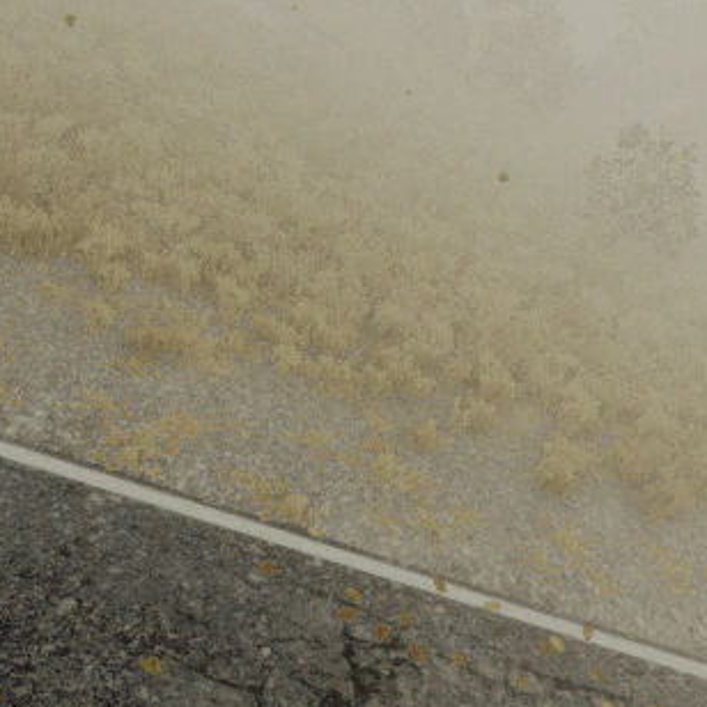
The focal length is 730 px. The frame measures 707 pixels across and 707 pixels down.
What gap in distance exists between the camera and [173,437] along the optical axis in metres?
6.95

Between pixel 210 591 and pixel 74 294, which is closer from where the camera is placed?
pixel 210 591

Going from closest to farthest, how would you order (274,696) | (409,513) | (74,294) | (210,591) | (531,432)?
(274,696)
(210,591)
(409,513)
(74,294)
(531,432)

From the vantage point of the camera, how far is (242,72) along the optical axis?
55.8 ft

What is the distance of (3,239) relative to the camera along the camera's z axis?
28.5 ft

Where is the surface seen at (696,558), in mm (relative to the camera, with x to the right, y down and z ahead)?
(3809, 2256, 8078)

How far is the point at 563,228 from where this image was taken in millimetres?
15674

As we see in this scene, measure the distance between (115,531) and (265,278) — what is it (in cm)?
516

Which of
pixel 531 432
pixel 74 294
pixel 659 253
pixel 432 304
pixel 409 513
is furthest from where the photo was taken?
pixel 659 253

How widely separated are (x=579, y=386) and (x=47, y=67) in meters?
10.4

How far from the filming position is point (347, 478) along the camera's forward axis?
733 centimetres

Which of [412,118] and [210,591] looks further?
[412,118]

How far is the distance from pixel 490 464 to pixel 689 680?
9.22 ft

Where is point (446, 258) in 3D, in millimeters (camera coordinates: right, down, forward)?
(1517, -1559, 11741)

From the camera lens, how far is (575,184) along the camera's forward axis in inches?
716

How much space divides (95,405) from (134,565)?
1.93 meters

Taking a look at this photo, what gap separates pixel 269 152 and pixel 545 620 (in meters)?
9.62

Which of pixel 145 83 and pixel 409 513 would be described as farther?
pixel 145 83

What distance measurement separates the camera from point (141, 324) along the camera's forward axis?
8255 millimetres

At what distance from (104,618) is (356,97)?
15522 millimetres

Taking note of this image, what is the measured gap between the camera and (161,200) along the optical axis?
1102 cm

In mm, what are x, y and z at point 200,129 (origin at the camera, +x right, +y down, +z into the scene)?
(-2664, -3964, 12889)

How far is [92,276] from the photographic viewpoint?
8.72 metres
